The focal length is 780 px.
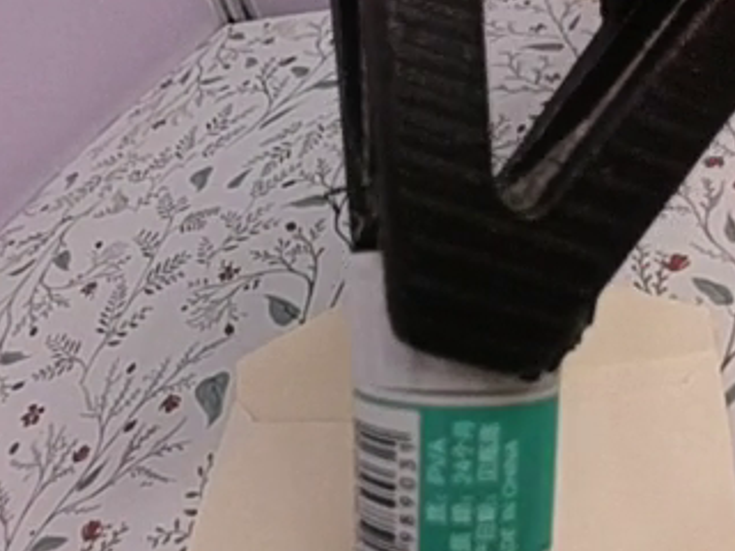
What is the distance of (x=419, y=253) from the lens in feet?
0.224

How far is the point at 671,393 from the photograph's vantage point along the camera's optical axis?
287 millimetres

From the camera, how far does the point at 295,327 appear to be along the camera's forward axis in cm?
39.9

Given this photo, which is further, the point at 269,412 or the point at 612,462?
the point at 269,412

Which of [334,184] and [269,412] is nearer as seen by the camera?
[269,412]

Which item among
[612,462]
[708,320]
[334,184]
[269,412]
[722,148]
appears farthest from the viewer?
[334,184]

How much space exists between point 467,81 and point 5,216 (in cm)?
69.2

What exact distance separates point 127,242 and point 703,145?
50.2 cm

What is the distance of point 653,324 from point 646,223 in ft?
0.874

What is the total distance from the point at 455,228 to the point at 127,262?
0.473 metres

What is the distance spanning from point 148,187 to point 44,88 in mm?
205

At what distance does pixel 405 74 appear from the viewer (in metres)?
0.065

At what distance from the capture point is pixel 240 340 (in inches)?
15.96

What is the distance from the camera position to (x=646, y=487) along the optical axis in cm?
26.0

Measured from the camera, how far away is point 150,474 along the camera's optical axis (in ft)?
1.164

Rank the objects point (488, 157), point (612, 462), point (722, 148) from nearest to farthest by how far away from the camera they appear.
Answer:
point (488, 157) < point (612, 462) < point (722, 148)

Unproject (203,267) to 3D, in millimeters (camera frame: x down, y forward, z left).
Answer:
(-5, 471, 100)

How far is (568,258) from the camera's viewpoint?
0.069 meters

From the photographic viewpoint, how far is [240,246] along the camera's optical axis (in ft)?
1.552

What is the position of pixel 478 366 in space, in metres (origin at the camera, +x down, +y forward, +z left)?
(0.008, 0.071, -0.010)

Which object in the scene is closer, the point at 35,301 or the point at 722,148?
the point at 722,148

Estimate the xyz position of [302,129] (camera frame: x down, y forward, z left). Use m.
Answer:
(-0.106, 0.563, 0.048)

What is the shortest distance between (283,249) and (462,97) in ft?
1.289
